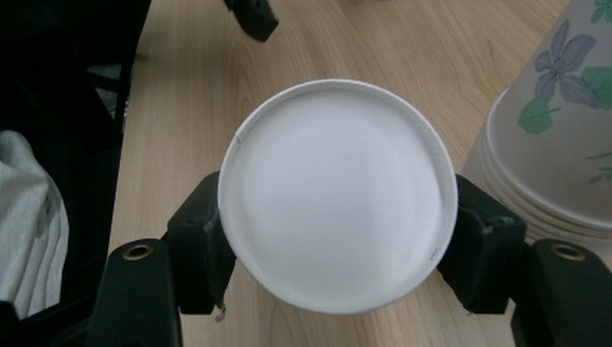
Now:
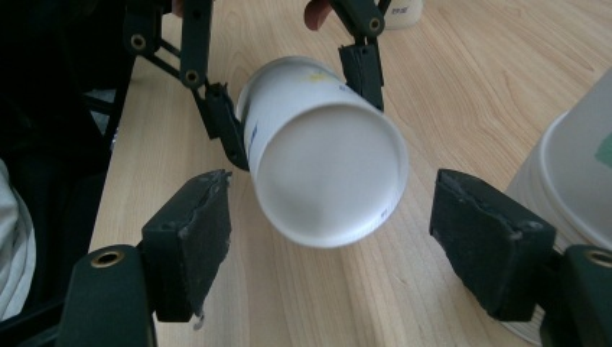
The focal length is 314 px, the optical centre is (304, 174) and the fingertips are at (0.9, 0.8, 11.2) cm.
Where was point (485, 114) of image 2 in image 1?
[468, 83]
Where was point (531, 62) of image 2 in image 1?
[515, 31]
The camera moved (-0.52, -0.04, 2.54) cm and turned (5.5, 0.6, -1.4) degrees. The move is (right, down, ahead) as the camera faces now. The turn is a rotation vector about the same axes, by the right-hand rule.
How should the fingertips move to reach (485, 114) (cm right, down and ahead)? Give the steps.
Match in image 1: (468, 83)
Lens distortion: small
Without the rotation = (468, 83) rotated by (-5.5, -0.6, 1.4) degrees = (462, 119)
Parallax in x = 462 - 485 = -23 px
Pixels from centre = 462 - 304 = 158 px
Depth = (focal length * move right - pixels from centre * move ahead) / parallax = (314 * (-0.52) - 158 * 2.54) / (-23) = (-163.28 - 401.32) / (-23) = -564.6 / (-23) = 24.5 cm
Right of the camera = (x - centre x) * depth / focal length = (485 - 304) * 24.5 / 314 = 14.1 cm
Down from the camera = (y - centre y) * depth / focal length = (114 - 174) * 24.5 / 314 = -4.7 cm
From the fingertips = (right, down, depth) - fingertips = (14.1, -4.7, 24.5) - (0.9, 0.8, 11.2) = (13.2, -5.5, 13.3) cm
Would closing now pinch that exact spot? no
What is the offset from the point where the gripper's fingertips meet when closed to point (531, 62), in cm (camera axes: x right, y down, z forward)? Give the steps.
Match in image 1: (515, 31)
Lens distortion: small
Without the rotation = (515, 31) rotated by (-5.5, -0.6, 1.4) degrees = (506, 72)
Parallax in x = 506 - 531 = -25 px
Pixels from centre = 506 - 304 = 202 px
Depth = (focal length * move right - pixels from centre * move ahead) / parallax = (314 * (-0.52) - 202 * 2.54) / (-25) = (-163.28 - 513.08) / (-25) = -676.36 / (-25) = 27.1 cm
Right of the camera: about 19.9 cm
Down from the camera: about -9.7 cm
From the fingertips = (right, down, depth) - fingertips = (19.9, -9.7, 27.1) - (0.9, 0.8, 11.2) = (19.0, -10.5, 15.9) cm
Would closing now pinch that exact spot? no
